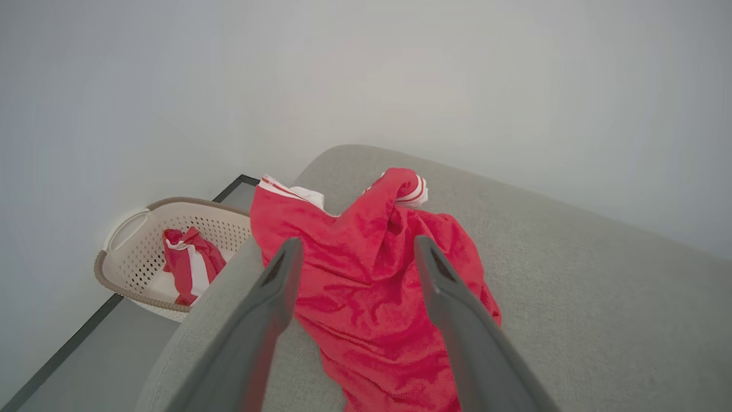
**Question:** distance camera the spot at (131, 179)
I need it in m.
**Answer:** The spot at (131, 179) lies at roughly 0.549m from the camera.

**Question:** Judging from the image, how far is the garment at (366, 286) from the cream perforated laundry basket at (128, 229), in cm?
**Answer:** Taking depth into account, the garment at (366, 286) and the cream perforated laundry basket at (128, 229) are 56.8cm apart.

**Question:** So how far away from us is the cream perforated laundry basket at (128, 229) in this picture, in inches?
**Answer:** The camera sees the cream perforated laundry basket at (128, 229) at a depth of 22.1in.

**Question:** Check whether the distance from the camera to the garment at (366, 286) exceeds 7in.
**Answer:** Yes

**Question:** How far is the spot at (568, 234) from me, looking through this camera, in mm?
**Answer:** The spot at (568, 234) sits 381mm from the camera.

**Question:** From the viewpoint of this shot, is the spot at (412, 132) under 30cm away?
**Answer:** No

